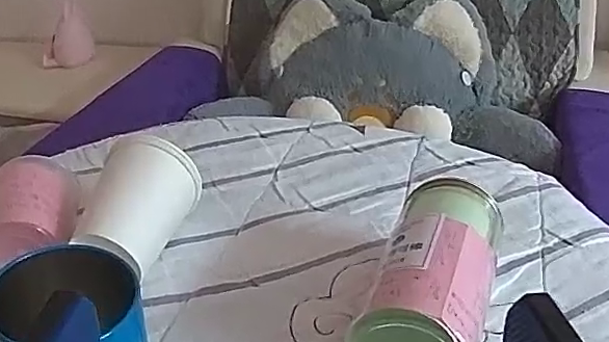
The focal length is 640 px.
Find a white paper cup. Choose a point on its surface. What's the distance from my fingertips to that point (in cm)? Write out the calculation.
Where the fingertips would meet: pixel (303, 312), depth ≈ 12.9 cm
White paper cup: pixel (144, 194), depth ≈ 40.4 cm
Forward = object depth - fingertip depth = 40.4 - 12.9 = 27.5 cm
Right of the fingertips ≈ -9.9 cm
Down from the fingertips ≈ 0.2 cm
Straight-line distance = √(forward² + right² + down²) = √(27.5² + (-9.9)² + 0.2²) = 29.2 cm
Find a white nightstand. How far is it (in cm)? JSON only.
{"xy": [0, 82], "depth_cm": 140.1}
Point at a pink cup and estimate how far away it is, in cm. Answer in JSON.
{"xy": [35, 194], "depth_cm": 40.3}
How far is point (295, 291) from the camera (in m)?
0.39
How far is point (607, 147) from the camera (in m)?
0.84
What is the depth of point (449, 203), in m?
0.37
